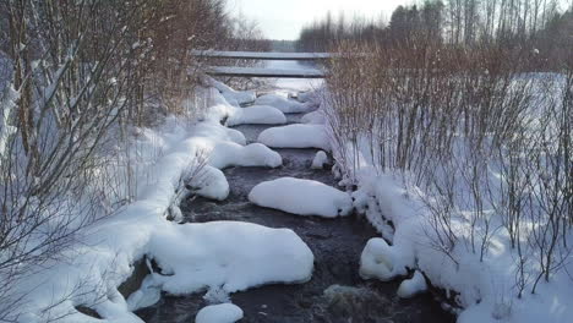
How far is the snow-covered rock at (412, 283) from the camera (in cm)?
457.4
